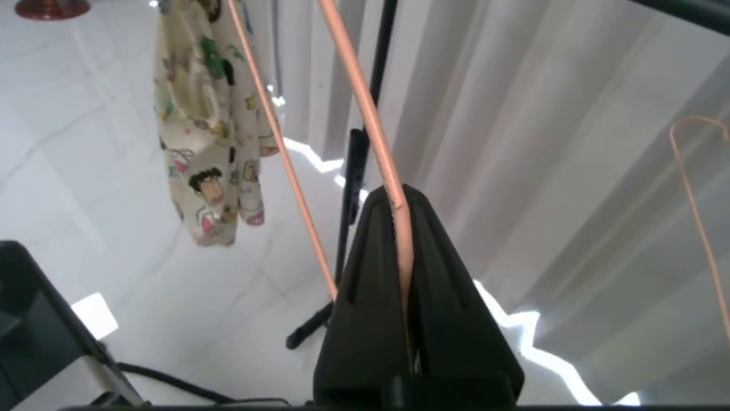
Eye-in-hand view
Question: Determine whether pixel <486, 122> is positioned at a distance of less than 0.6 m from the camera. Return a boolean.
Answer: false

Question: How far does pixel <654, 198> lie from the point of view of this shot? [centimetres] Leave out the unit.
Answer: 83.4

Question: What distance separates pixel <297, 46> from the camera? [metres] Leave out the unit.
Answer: 1.494

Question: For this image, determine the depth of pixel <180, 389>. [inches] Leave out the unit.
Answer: 41.0

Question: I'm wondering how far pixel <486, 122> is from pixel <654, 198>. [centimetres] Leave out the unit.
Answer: 44.8

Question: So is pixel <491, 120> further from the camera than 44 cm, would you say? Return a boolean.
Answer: true

